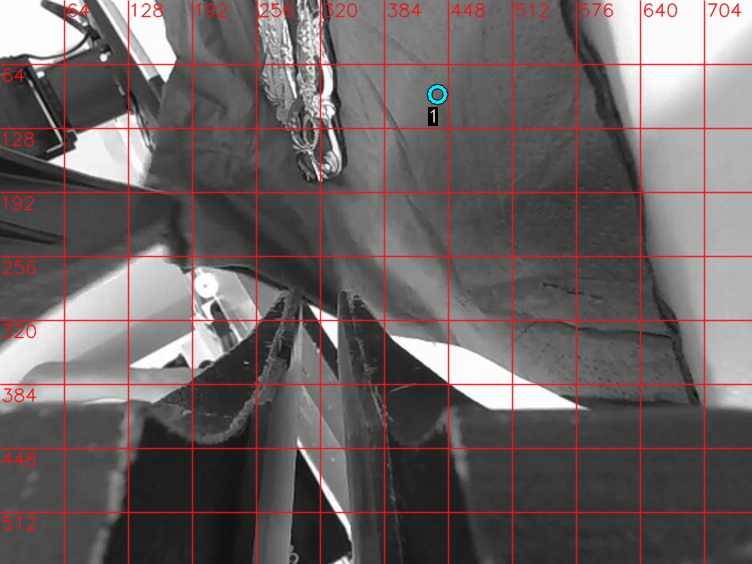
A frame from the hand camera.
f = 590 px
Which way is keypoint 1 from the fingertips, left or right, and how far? Just about 24 mm to the right.
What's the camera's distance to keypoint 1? Somewhere near 115 mm.
